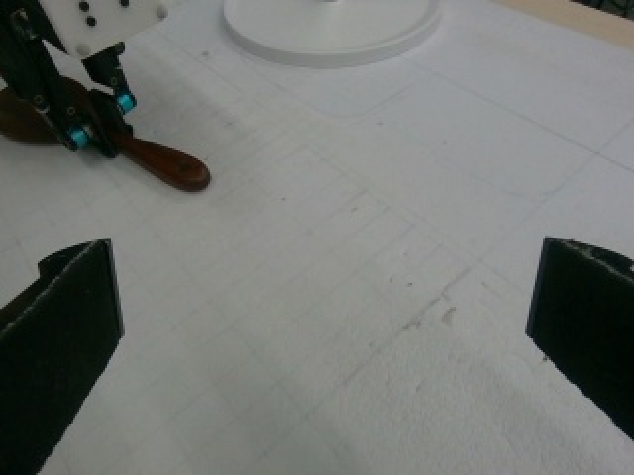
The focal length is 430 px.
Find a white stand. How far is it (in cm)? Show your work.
Position in the image: (319, 34)
Opposite edges: (230, 33), (430, 33)
Span in the image = 430 - 230 = 200 px
True span ≈ 17.6 cm
Depth = focal length · true span / span in the image = 430 · 17.6 / 200 = 37.8 cm
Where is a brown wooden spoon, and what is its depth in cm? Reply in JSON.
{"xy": [12, 117], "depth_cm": 33.3}
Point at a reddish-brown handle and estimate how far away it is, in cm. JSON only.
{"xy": [179, 169], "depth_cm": 28.5}
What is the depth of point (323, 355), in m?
0.21
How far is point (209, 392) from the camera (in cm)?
20.5
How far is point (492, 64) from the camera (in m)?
0.34
